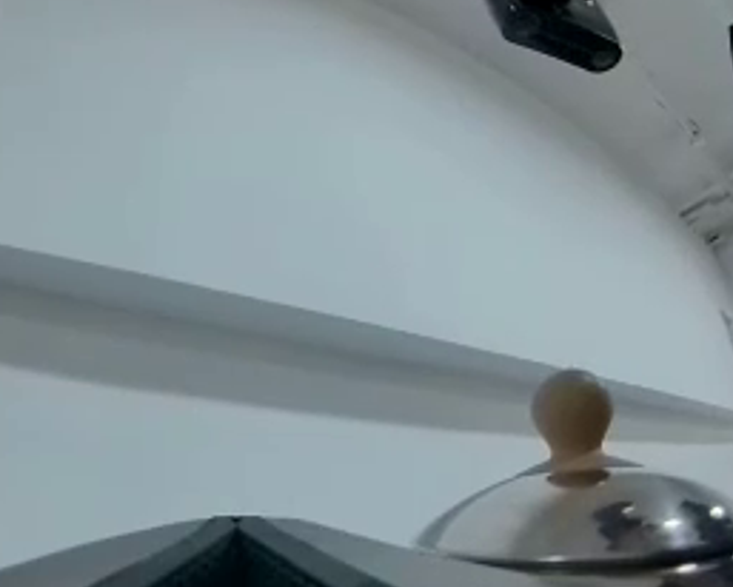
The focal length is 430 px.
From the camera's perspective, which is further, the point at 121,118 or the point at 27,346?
the point at 121,118

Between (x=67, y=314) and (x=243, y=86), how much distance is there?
0.669 meters

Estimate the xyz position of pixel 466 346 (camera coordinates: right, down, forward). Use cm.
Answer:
(22.7, 11.7, 100.0)

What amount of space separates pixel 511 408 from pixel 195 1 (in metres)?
1.468

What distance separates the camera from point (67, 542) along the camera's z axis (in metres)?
0.507

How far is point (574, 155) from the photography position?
203.9 cm

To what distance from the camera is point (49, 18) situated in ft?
2.354

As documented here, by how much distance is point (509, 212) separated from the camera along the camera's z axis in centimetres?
135.8

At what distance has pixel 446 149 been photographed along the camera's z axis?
131.3 cm

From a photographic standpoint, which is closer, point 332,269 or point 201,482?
point 201,482

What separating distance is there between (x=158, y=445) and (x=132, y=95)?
70.5 centimetres

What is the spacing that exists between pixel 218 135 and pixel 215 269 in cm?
32.5

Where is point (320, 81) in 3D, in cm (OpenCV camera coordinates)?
(-10.1, -58.3, 112.5)

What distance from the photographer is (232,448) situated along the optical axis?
743 mm

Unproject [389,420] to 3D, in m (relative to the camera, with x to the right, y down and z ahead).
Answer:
(0.059, 0.288, 0.984)

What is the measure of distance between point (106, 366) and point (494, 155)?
4.474ft

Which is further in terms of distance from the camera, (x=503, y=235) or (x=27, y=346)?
(x=503, y=235)

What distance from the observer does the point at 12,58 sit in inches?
24.40

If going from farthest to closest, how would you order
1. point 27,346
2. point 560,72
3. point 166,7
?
point 560,72, point 166,7, point 27,346

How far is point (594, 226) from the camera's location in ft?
5.795

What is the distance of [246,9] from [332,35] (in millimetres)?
290

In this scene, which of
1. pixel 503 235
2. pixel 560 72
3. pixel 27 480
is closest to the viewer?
pixel 27 480

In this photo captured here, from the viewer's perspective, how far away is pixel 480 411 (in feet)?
3.862
